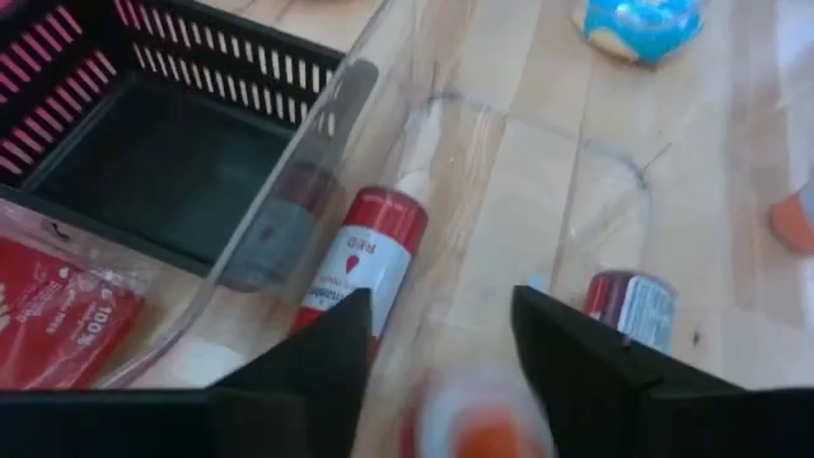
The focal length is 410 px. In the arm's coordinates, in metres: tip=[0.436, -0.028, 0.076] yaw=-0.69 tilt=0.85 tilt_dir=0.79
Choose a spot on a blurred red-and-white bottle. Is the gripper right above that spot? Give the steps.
Blurred red-and-white bottle: at (471, 426)
Going straight down, the gripper lands at: (413, 367)
Offset right in the image ≈ 0.025 m
Offset up in the image ≈ -0.024 m
Image right, in the arm's axes = (cos(yaw), sin(yaw)) = (cos(-0.69), sin(-0.69)) = (0.771, -0.637)
Image up, in the arm's axes = (-sin(yaw), cos(yaw)) = (0.637, 0.771)
Move = offset right * image right + offset up * image up = 0.025 * (0.771, -0.637) + (-0.024) * (0.637, 0.771) = (0.004, -0.034) m
New position = tip + move = (0.436, -0.028) + (0.004, -0.034) = (0.440, -0.062) m
Distance to move = sqrt(0.004^2 + (-0.034)^2) = 0.034 m
Lined up (within 0.02 m)? 0.034 >= 0.02, so no
